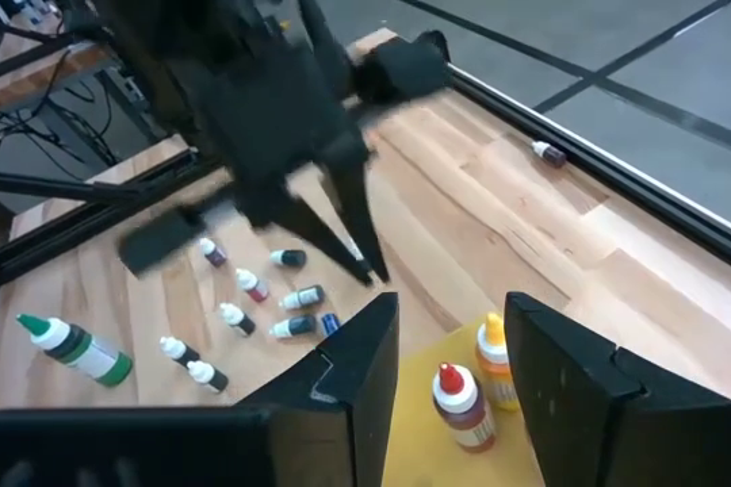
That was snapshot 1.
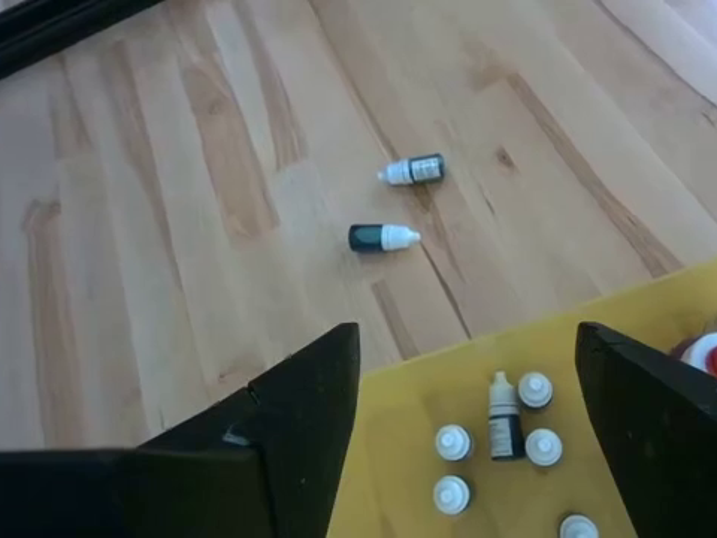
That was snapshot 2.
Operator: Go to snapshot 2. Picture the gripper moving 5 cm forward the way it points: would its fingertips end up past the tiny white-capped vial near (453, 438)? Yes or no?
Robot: No
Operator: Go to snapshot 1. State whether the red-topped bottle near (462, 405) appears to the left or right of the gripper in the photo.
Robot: right
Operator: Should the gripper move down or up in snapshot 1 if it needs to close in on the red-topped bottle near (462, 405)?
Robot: down
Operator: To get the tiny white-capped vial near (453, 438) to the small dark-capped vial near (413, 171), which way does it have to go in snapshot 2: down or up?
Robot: up
